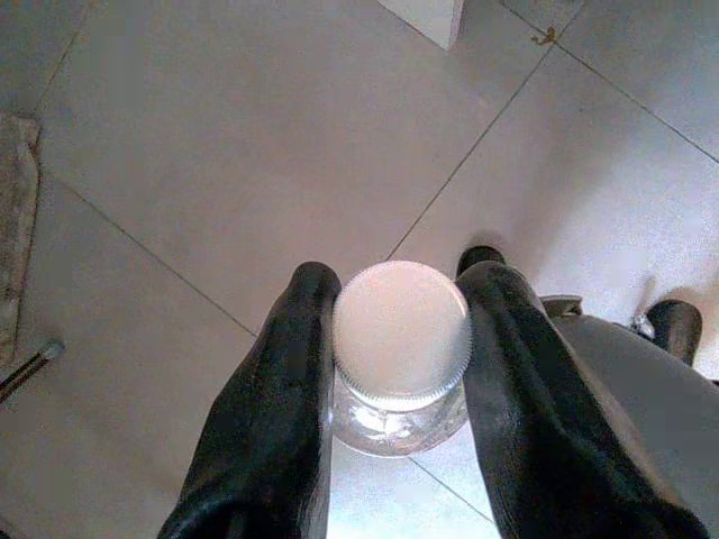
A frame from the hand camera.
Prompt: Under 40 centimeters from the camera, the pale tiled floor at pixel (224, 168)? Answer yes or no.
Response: no

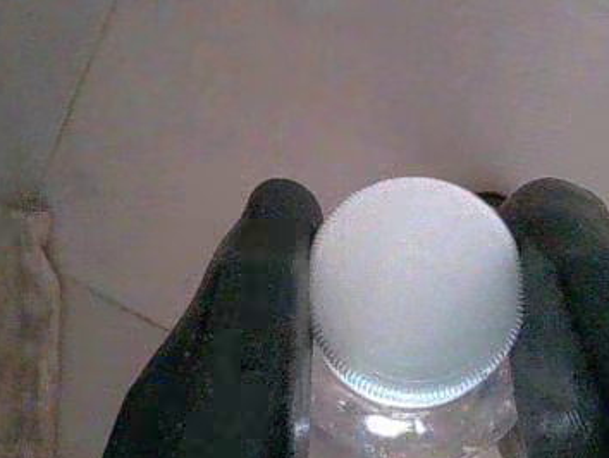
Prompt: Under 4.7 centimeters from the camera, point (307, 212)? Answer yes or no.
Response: no

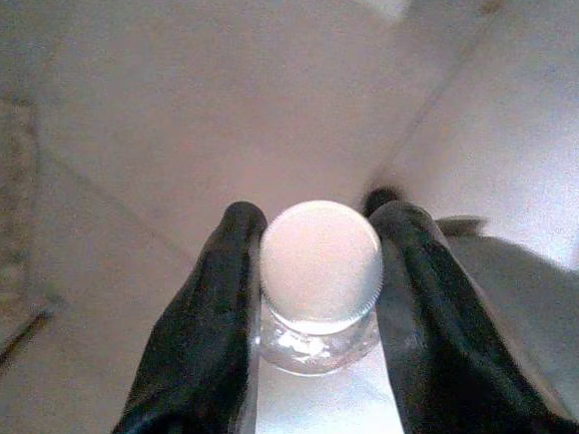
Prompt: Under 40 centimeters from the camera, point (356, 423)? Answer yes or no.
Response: no

